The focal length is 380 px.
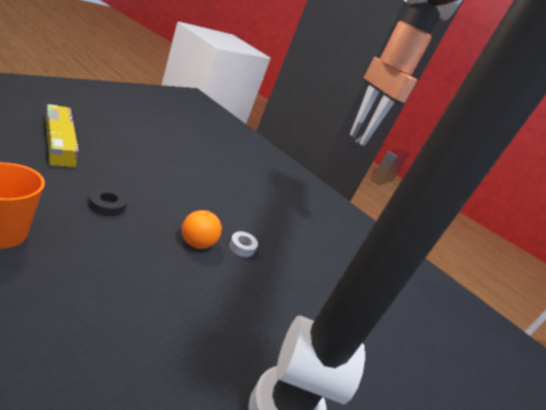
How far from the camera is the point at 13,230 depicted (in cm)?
57.5

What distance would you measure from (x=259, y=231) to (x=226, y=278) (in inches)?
7.15

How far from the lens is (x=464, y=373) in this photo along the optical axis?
28.56 inches

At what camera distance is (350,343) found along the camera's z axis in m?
0.415

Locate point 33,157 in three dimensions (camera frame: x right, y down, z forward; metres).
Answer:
(-0.472, -0.096, 0.786)

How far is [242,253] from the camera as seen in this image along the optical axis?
30.18 inches

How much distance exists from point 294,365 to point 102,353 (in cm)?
25.5

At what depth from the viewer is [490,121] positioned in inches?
11.09

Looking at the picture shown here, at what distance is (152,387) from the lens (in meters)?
0.501

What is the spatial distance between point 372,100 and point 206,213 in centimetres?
40.8

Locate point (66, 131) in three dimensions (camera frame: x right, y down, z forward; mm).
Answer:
(-434, -158, 832)

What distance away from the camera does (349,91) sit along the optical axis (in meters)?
1.583

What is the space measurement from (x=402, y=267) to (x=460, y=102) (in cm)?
15.7

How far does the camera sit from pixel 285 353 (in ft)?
1.553

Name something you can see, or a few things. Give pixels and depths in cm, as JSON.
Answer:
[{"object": "cup", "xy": [1, 214], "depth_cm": 54.5}, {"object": "box", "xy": [61, 136], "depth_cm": 80.6}]
